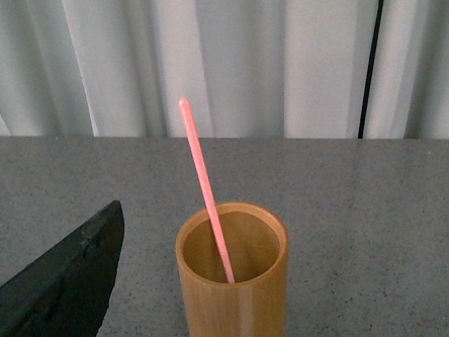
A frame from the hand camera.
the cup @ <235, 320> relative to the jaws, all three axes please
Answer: Head 0.7 inches left, 7.2 inches down and 3.6 inches forward.
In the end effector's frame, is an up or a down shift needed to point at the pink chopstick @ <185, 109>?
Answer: To aim directly at the pink chopstick @ <185, 109>, the end effector must shift, in its own frame, down.
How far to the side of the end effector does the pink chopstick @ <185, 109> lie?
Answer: Around 2.2 inches left.
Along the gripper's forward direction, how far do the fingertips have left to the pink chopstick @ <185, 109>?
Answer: 7.6 inches along the approach axis.
